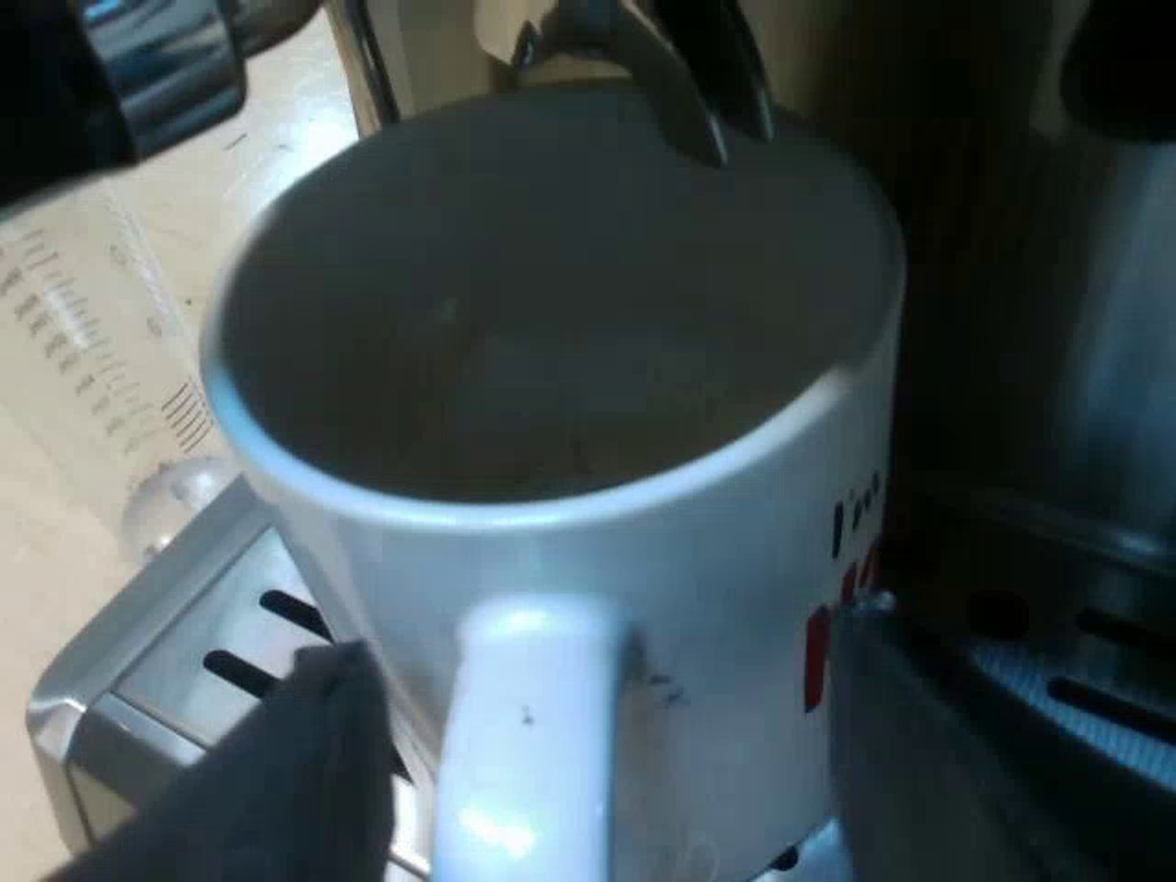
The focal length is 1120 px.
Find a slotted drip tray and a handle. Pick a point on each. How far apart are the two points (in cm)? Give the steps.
Slotted drip tray: at (166, 644), depth ≈ 22.1 cm
Handle: at (533, 735), depth ≈ 10.2 cm
Difference across the image ≈ 8.0 cm
Depth difference = 22.1 − 10.2 = 11.9 cm
Total distance = √(difference across the image² + depth difference²) = √(8.0² + 11.9²) = 14.3 cm
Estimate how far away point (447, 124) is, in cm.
15.8
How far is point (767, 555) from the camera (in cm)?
12.4
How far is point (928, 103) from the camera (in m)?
0.165
